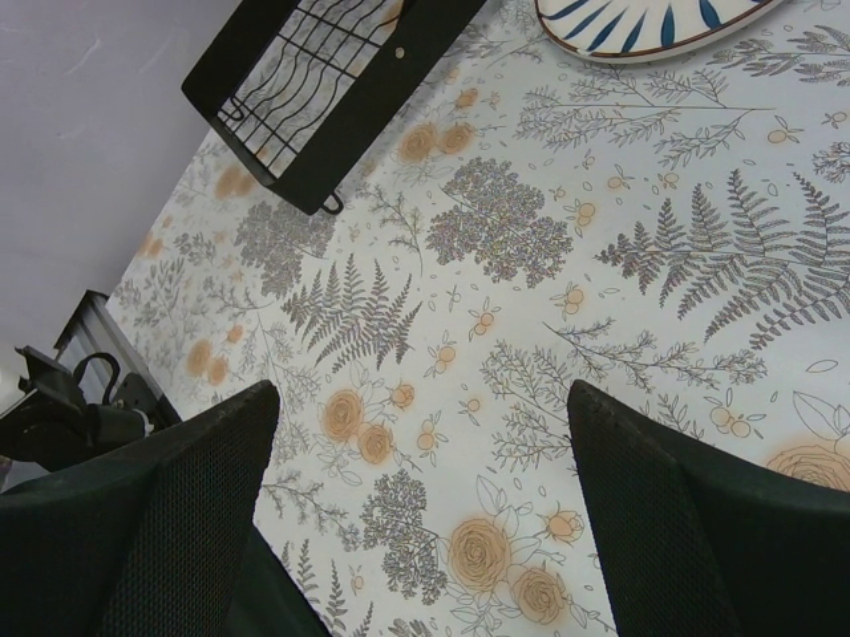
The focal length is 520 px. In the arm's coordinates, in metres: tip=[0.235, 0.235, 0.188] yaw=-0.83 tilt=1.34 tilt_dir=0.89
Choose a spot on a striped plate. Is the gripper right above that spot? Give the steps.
Striped plate: at (618, 32)
Going straight down, the gripper lands at: (599, 471)
Error right in the image ≈ 0.058 m
Error up in the image ≈ 0.287 m
Image right, in the arm's axes = (cos(yaw), sin(yaw)) = (cos(-0.83), sin(-0.83)) = (0.675, -0.738)
Image up, in the arm's axes = (-sin(yaw), cos(yaw)) = (0.738, 0.675)
Move = error right · image right + error up · image up = 0.058 · (0.675, -0.738) + 0.287 · (0.738, 0.675) = (0.251, 0.151) m
New position = tip + move = (0.235, 0.235) + (0.251, 0.151) = (0.486, 0.386) m
Length of the move = √(0.251² + 0.151²) = 0.293 m
Lined up (within 0.02 m)? 0.293 ≥ 0.02, so no
